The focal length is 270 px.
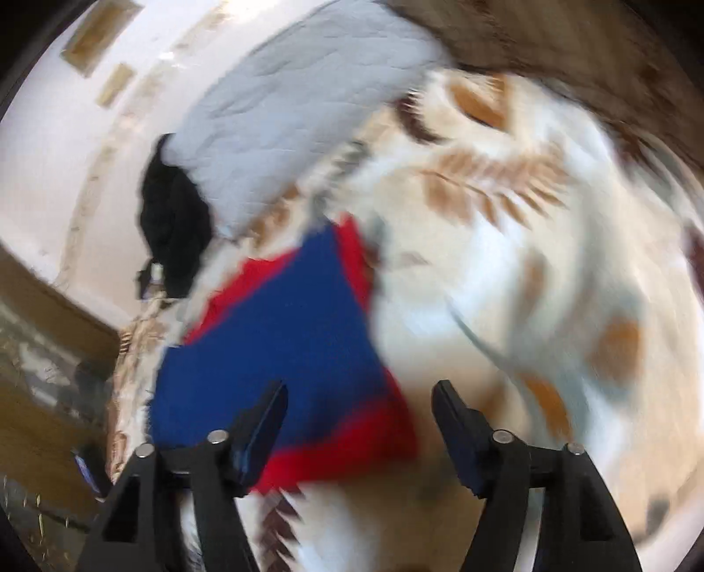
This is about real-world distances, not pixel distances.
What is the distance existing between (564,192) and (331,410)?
240mm

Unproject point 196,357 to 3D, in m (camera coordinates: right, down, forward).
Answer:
(-0.222, 0.066, 0.323)

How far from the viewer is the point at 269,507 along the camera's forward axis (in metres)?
0.167

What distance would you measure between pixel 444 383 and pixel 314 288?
0.523 ft

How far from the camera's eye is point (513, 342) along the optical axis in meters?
0.134

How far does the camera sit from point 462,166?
225 millimetres

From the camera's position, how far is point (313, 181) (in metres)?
0.377

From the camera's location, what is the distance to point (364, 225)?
0.274 metres

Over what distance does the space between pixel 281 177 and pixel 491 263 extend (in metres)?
0.369

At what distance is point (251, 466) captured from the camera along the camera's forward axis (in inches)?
2.78

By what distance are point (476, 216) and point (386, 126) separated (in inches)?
9.29

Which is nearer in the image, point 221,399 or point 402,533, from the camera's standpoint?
point 402,533

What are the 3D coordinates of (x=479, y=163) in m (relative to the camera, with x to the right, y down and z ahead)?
(0.121, -0.145, 0.218)

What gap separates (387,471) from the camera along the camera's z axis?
14.0 cm

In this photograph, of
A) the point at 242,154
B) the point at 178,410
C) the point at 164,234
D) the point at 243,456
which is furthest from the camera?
the point at 164,234

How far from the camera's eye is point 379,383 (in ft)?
0.526

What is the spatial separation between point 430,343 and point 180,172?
726 mm

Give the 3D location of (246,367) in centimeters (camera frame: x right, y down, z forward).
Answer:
(-10.9, 5.6, 24.8)

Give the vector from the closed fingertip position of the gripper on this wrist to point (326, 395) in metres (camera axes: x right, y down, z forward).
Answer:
(-0.022, 0.022, 0.048)

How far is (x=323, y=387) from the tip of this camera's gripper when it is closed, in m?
0.062

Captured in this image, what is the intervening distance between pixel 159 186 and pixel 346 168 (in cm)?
66.9

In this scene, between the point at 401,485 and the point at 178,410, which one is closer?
the point at 401,485

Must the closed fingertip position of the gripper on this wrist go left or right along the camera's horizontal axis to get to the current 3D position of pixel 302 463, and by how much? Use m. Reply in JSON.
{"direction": "left", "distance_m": 0.037}

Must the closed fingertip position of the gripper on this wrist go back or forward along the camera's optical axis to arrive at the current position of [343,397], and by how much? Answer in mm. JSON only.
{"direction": "forward", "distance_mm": 40}

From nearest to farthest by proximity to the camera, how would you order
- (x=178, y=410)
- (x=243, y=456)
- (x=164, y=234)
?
(x=243, y=456), (x=178, y=410), (x=164, y=234)

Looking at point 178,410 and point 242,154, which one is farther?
point 242,154

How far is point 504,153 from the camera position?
207 mm
